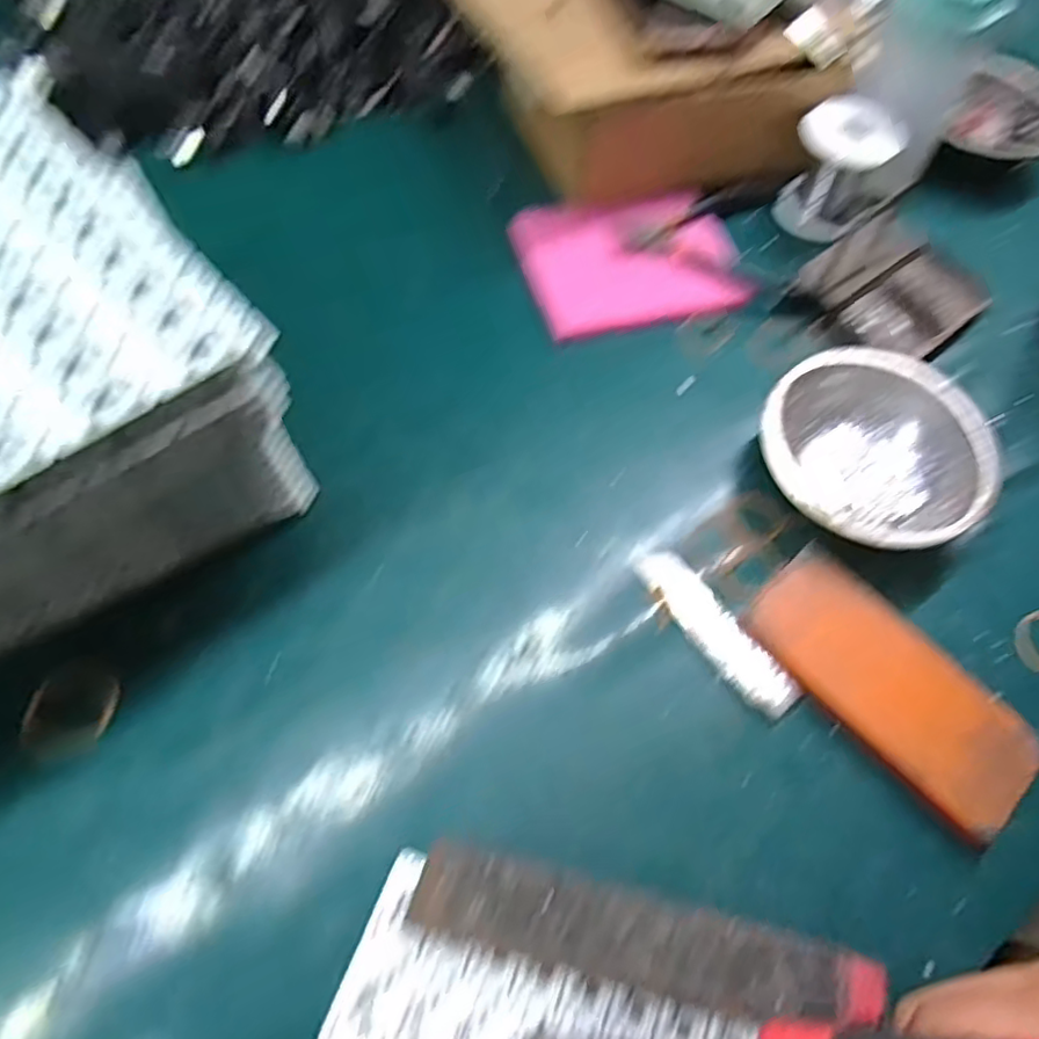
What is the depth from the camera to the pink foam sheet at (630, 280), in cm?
48.8
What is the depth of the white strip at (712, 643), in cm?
36.3
